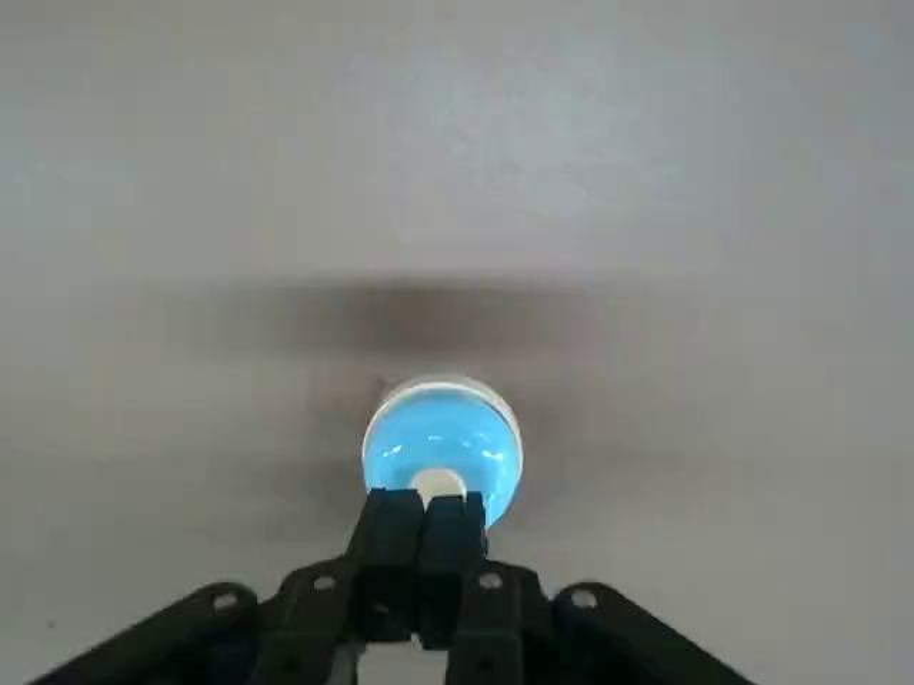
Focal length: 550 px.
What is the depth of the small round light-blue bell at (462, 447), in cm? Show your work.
Real span ~ 6.0 cm
Endpoints: (371, 421), (522, 465)
Span in the image = sqrt((522 - 371)**2 + (465 - 421)**2) = 157 px
Depth = focal length * real span / span in the image = 550 * 6.0 / 157 = 21.0 cm
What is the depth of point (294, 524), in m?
0.235
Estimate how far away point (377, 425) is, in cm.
20.6
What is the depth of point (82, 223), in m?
0.209
